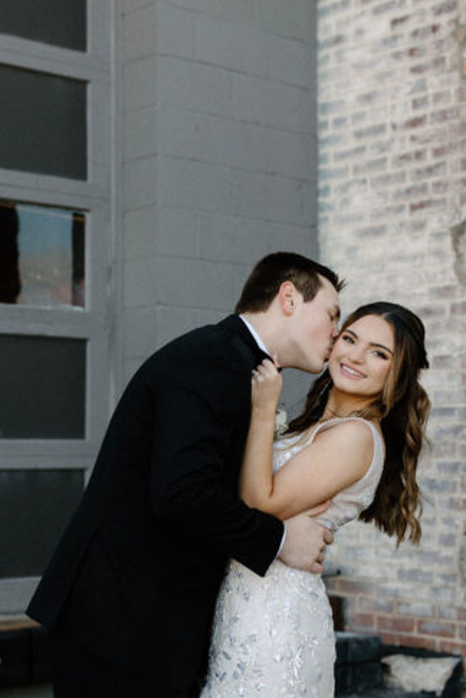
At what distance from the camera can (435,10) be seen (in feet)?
20.5

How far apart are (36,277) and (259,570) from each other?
309cm

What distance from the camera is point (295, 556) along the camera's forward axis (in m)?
3.17

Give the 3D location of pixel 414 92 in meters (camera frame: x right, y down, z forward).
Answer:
(0.87, -1.22, 6.30)

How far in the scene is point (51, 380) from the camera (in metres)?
5.90

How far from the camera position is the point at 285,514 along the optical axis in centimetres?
322

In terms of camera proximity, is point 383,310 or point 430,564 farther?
point 430,564

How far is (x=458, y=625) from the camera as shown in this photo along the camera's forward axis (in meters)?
5.85

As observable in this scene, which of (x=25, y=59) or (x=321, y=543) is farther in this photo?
(x=25, y=59)

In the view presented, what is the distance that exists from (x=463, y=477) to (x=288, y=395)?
40.0 inches

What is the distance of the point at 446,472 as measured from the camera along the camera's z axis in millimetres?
5948

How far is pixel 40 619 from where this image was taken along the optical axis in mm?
3147

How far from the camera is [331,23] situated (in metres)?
6.70

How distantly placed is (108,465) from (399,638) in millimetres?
3284

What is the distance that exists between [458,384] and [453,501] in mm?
536

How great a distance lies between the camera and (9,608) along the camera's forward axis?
5.64 meters

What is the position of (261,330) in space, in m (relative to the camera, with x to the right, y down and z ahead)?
(0.07, -0.05, 3.29)

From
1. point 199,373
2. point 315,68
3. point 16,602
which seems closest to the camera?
point 199,373

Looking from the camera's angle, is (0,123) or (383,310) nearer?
(383,310)

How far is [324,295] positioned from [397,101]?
3.29 meters

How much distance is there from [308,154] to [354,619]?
92.3 inches

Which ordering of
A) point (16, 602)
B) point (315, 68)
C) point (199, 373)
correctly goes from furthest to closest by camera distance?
1. point (315, 68)
2. point (16, 602)
3. point (199, 373)

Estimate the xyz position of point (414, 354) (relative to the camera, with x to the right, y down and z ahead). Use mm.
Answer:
(475, 16, 3389)
